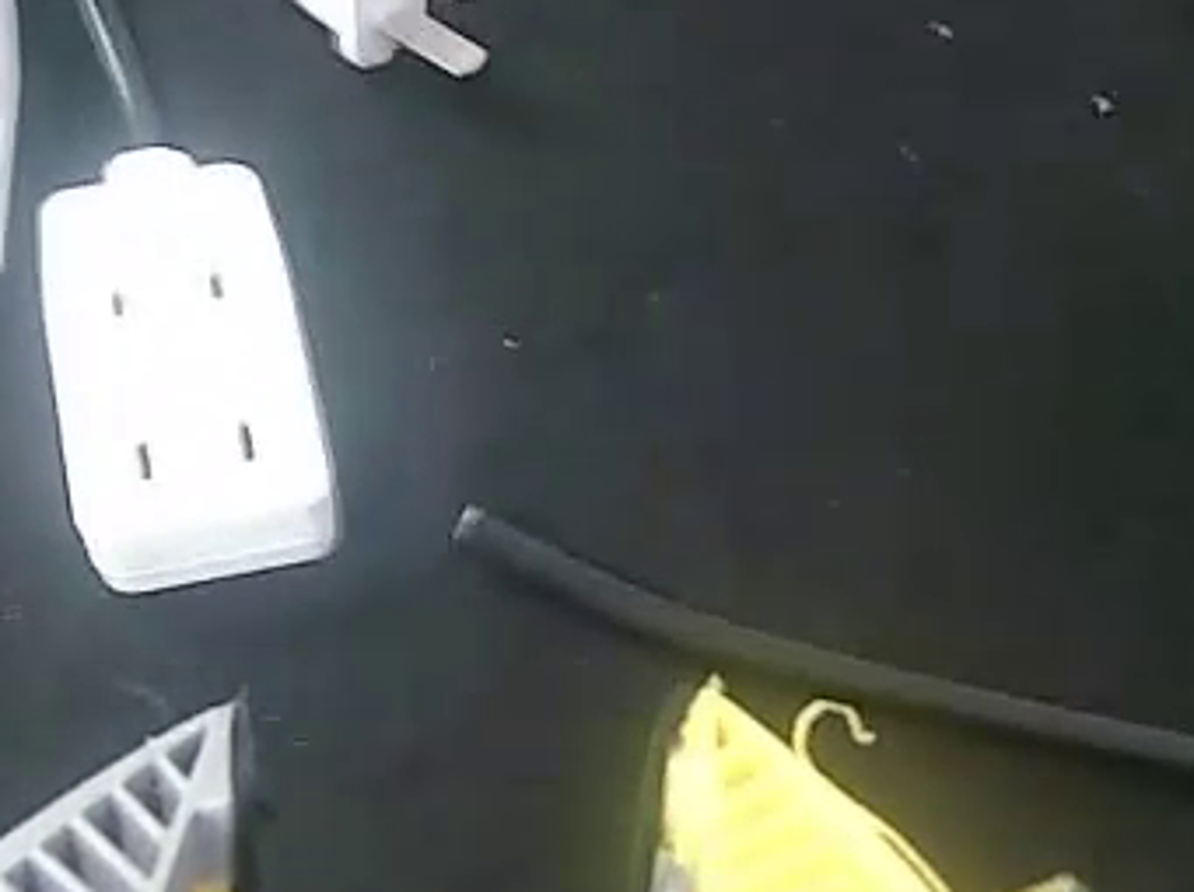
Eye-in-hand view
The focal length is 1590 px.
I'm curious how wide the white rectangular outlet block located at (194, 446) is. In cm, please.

2.9 cm.

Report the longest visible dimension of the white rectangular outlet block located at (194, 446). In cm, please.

5.6 cm.

